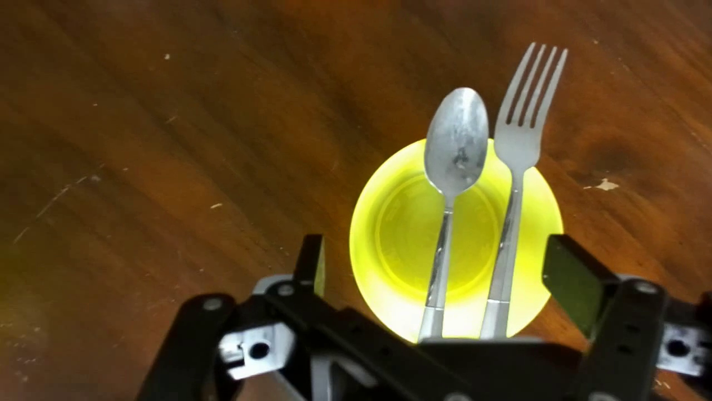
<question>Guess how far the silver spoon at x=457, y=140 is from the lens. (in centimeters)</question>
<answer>20.9 centimeters.</answer>
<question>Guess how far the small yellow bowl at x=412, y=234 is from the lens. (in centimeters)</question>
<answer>26.9 centimeters.</answer>
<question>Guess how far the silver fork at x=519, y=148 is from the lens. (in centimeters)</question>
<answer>22.6 centimeters.</answer>
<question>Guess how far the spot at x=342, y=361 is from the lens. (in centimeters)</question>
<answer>8.7 centimeters.</answer>
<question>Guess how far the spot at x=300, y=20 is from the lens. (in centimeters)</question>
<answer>26.3 centimeters.</answer>
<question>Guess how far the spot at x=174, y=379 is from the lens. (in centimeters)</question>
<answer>8.2 centimeters.</answer>
